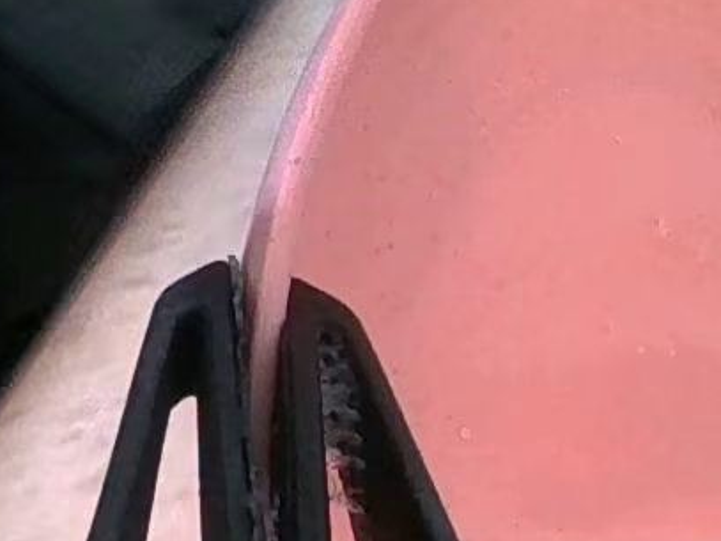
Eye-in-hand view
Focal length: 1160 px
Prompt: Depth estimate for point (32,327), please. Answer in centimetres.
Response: 18.4

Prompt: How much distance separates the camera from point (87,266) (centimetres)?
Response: 19.0

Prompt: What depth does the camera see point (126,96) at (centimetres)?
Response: 19.5

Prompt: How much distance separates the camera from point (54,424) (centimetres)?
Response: 18.5

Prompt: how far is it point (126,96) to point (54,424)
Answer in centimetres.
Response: 5.7

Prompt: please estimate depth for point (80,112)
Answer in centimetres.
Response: 19.1

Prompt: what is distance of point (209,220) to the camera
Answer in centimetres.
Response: 20.0

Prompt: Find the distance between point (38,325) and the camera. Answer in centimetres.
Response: 18.5

